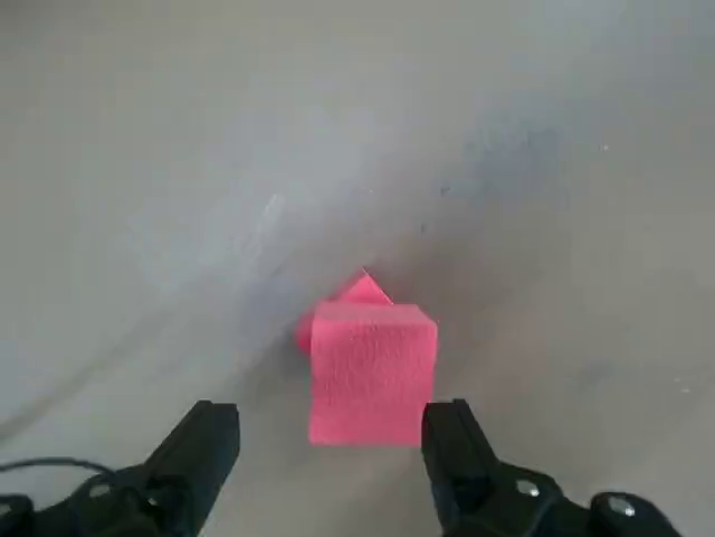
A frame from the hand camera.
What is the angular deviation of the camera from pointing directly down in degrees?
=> 6
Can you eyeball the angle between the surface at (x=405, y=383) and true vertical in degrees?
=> 89
